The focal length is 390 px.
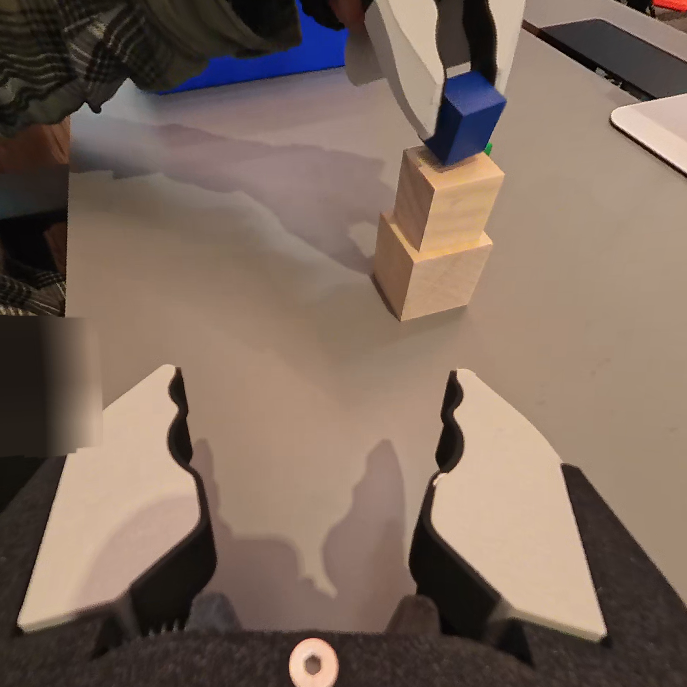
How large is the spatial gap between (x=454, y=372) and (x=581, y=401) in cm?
16.0

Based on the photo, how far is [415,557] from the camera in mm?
75

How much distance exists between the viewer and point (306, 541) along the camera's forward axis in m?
0.181

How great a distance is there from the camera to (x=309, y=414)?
0.742 ft

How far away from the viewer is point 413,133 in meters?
0.430

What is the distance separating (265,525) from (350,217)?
9.93 inches

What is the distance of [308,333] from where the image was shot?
0.265 meters

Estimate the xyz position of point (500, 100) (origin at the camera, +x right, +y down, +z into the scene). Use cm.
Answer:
(6.9, -10.7, 20.0)

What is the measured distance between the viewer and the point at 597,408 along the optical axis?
0.236m

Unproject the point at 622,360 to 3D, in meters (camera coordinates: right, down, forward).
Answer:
(0.172, 0.014, 0.258)

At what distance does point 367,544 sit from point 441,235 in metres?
0.171

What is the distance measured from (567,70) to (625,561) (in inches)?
23.92

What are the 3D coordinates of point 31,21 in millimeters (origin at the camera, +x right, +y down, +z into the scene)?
(-207, -209, 276)

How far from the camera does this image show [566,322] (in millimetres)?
277

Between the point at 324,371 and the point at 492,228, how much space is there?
192 millimetres

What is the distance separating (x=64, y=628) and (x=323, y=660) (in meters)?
0.037

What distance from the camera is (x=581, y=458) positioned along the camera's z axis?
0.707ft

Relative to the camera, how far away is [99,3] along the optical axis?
10.74 inches
